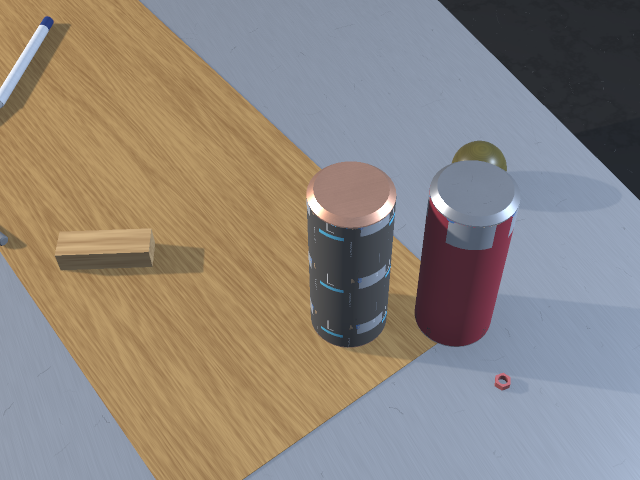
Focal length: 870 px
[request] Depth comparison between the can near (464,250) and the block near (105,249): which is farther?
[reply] the block
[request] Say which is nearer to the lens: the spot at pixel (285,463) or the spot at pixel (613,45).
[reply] the spot at pixel (285,463)
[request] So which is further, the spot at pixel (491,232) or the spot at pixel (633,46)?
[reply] the spot at pixel (633,46)
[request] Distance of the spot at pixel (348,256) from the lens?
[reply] 51.3 cm
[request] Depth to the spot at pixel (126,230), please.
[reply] 64.2 cm
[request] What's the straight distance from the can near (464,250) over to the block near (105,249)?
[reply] 27.0 cm
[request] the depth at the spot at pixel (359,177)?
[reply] 51.2 cm
